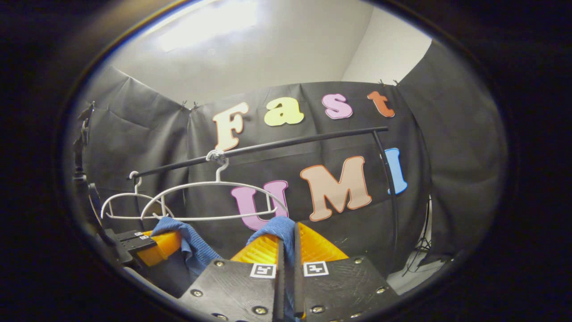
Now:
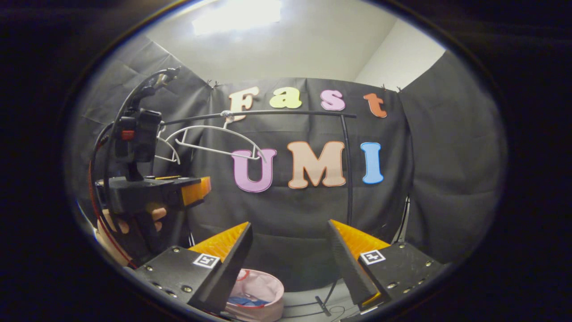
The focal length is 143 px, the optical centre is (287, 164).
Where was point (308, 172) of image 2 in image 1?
[330, 199]
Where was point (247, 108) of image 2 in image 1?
[238, 131]
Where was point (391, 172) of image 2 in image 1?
[413, 176]
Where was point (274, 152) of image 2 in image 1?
[285, 183]
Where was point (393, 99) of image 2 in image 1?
[395, 94]
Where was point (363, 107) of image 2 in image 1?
[371, 108]
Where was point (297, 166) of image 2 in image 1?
[316, 195]
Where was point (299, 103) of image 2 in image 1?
[301, 115]
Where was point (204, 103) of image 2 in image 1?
[183, 132]
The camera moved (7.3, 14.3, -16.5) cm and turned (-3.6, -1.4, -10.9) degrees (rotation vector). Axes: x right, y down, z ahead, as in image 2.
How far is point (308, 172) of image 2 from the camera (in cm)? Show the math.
Match in image 1: (330, 199)
Lens distortion: too large to triangulate
Estimated depth ≈ 84.9 cm
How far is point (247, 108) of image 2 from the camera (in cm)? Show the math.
Match in image 1: (238, 131)
Lens distortion: too large to triangulate
Estimated depth ≈ 94.6 cm
